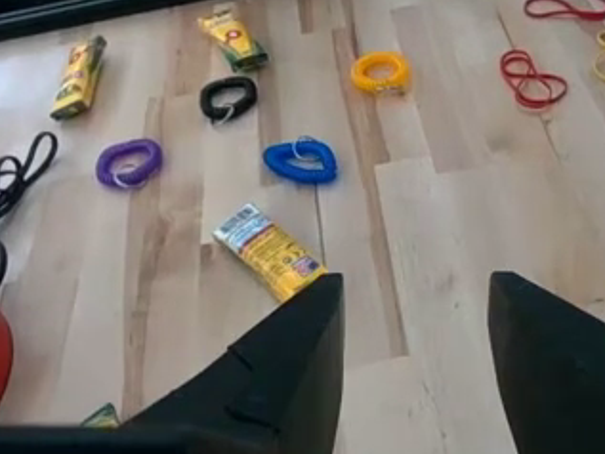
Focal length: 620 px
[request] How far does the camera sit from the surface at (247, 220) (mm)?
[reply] 432 mm.
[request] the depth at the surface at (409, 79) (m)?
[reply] 0.513 m.
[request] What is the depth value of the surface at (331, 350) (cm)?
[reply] 8.5 cm.
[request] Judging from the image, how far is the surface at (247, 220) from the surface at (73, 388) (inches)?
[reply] 5.9 in.
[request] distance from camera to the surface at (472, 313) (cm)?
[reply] 37.2 cm.
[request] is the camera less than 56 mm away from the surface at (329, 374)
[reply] No.
